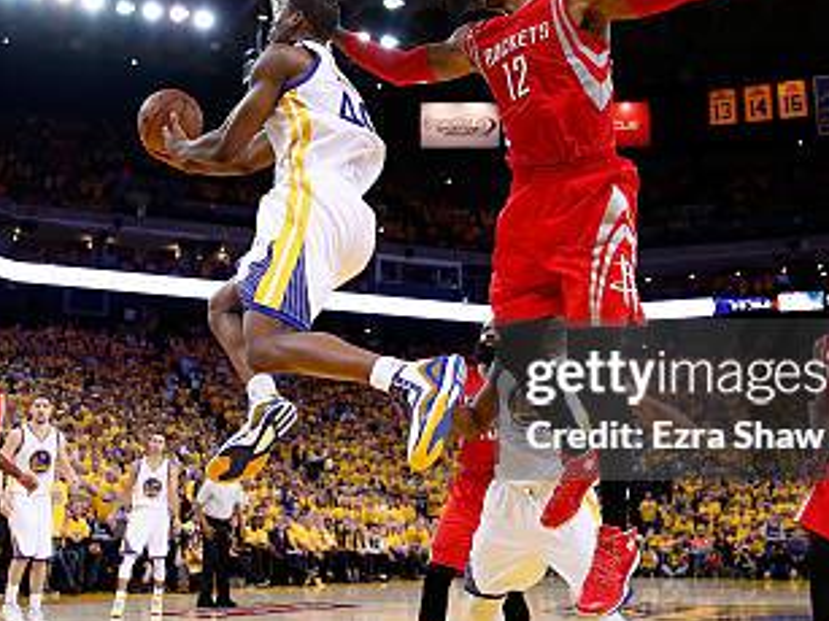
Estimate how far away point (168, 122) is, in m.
4.699
